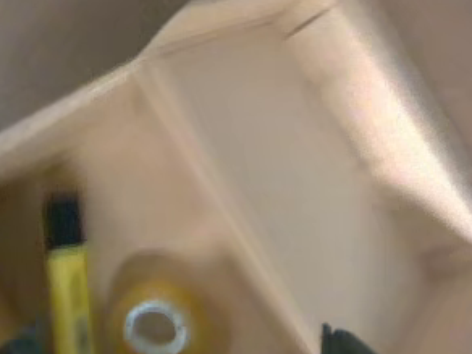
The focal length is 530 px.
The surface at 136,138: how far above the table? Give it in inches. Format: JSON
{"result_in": 0.0}
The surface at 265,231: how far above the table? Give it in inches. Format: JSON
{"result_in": 3.4}
